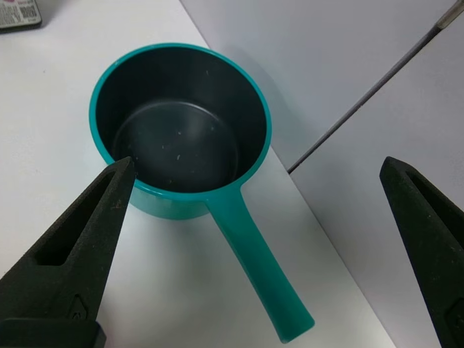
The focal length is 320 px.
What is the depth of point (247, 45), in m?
0.267
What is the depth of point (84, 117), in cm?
26.0
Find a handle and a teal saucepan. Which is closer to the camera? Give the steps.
Handle: pixel (291, 317), depth ≈ 15.5 cm
Teal saucepan: pixel (180, 115), depth ≈ 27.4 cm
Depths: 15.5 < 27.4
Closer: handle
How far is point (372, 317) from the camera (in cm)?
25.8
